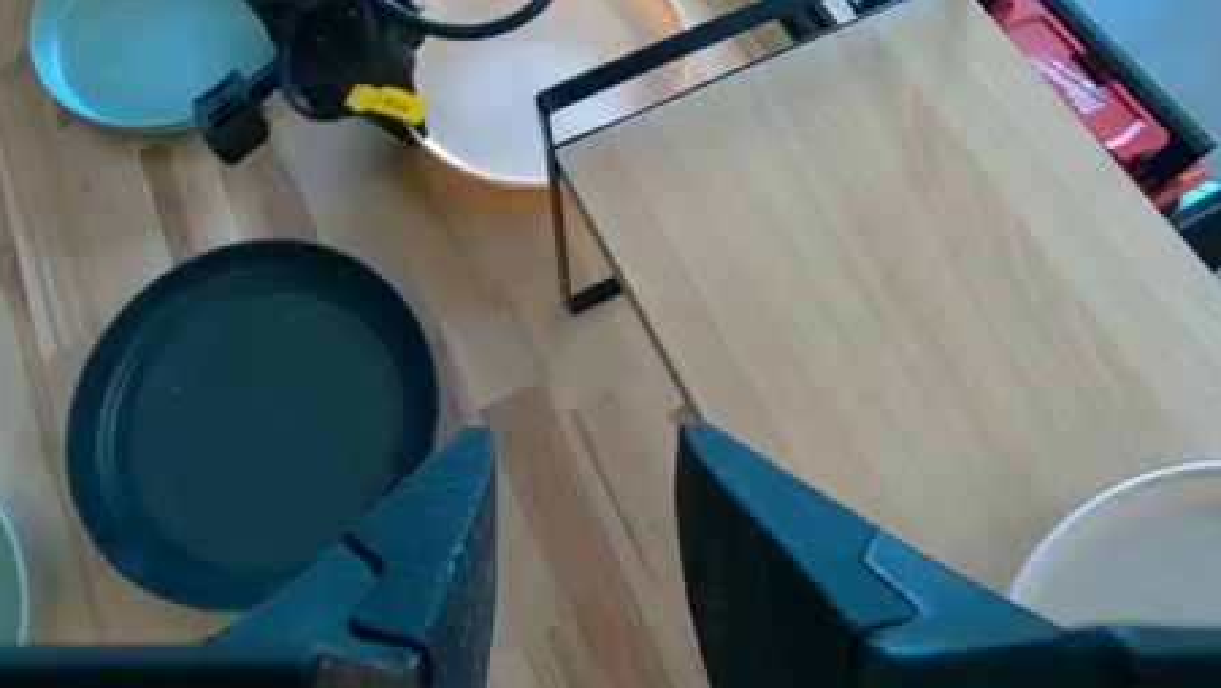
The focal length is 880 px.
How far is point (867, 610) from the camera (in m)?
0.06
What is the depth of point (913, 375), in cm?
32.1
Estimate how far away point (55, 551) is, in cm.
46.8
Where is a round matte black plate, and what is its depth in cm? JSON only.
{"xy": [253, 410], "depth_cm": 48.2}
